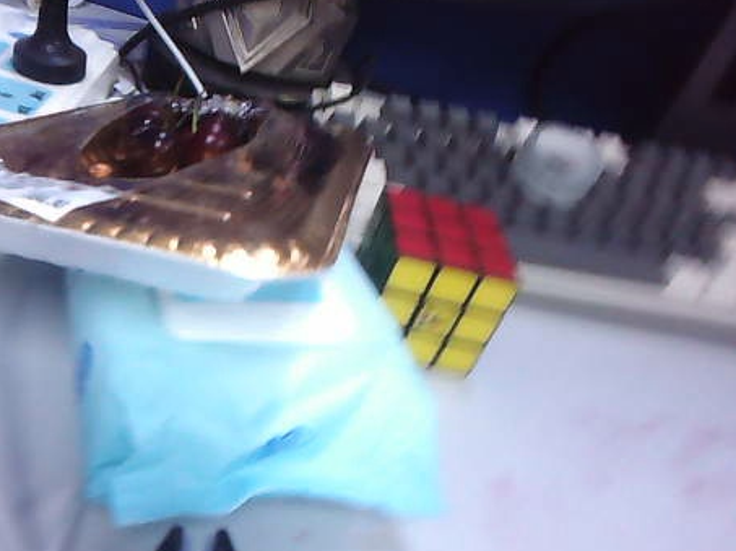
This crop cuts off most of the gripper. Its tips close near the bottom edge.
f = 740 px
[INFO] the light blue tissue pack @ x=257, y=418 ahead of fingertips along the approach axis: 11.0 cm
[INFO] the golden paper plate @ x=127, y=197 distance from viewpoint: 21.5 cm
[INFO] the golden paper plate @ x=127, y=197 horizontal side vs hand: Left
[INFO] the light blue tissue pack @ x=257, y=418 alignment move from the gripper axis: Right: 0.4 cm; down: 8.1 cm
